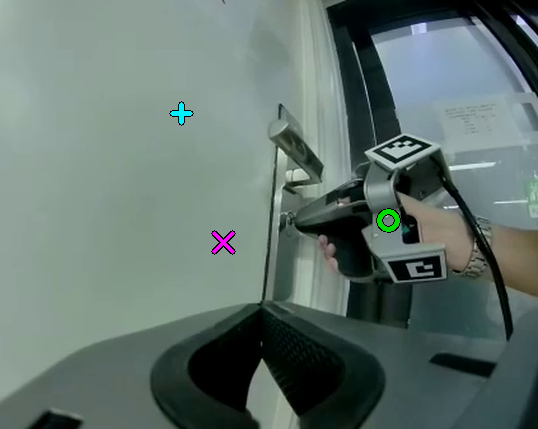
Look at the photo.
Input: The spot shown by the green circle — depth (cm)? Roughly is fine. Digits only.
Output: 16
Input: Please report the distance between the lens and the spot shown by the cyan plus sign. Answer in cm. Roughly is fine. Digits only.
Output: 16
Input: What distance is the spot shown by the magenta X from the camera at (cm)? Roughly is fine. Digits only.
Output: 20
